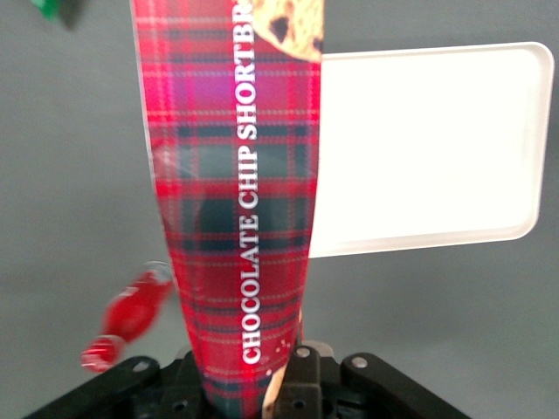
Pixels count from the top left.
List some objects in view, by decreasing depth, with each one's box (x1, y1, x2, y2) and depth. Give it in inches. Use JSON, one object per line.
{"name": "white rectangular tray", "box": [310, 43, 554, 258], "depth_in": 18.3}
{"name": "red plastic bottle", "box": [81, 262, 173, 373], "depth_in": 14.1}

